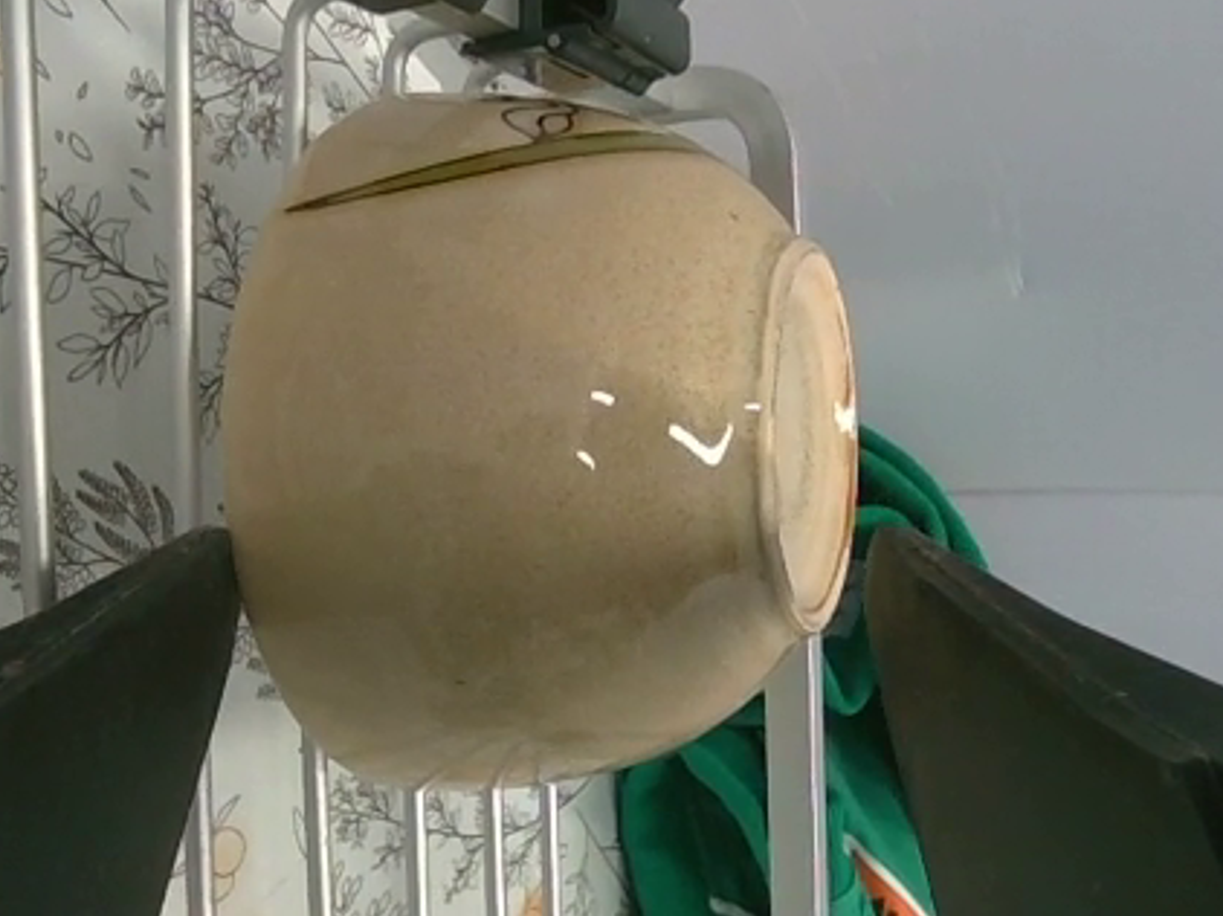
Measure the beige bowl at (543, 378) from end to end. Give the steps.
Actual size ≈ 8.2 cm
Opposite edges: (539, 102), (539, 781)
Size in the image = 781 − 102 = 679 px
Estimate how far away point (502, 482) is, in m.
0.121
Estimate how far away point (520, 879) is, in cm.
30.7
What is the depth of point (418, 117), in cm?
13.8
